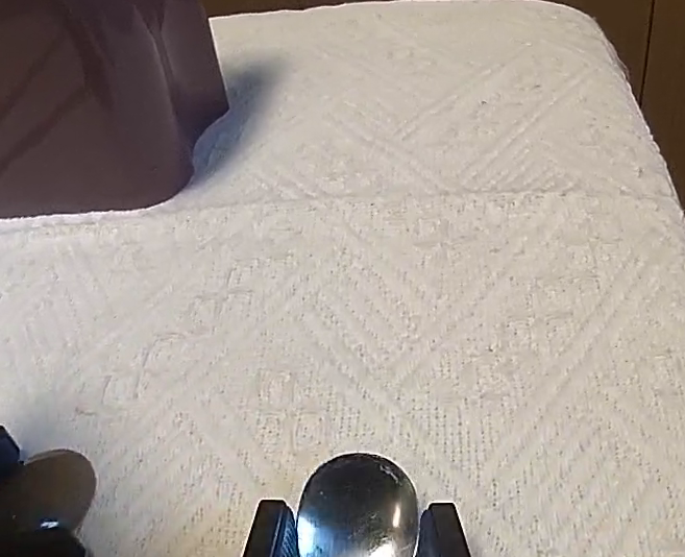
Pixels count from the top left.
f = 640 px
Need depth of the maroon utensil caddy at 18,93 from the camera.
20.0 cm
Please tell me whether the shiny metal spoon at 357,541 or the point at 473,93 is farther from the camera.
the point at 473,93
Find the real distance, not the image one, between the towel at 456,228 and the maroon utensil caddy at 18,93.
15.8 cm
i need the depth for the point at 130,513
14.8 cm
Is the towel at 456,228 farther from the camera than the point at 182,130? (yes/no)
no
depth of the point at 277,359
17.6 cm
